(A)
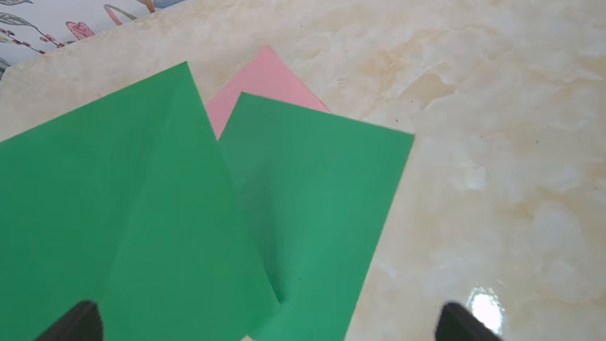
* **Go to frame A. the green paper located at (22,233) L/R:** left
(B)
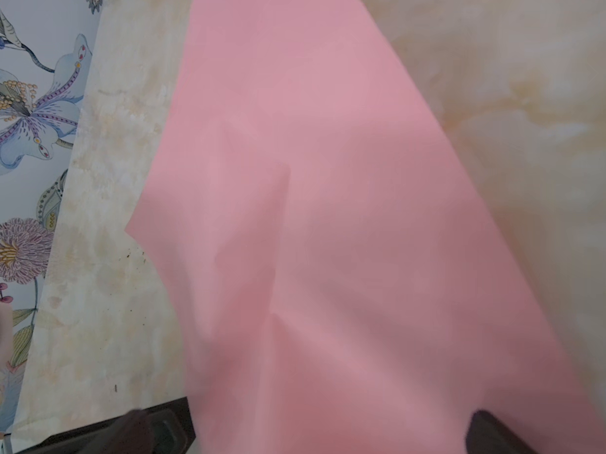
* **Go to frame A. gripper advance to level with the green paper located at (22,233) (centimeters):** 7
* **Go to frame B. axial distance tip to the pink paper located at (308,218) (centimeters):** 6
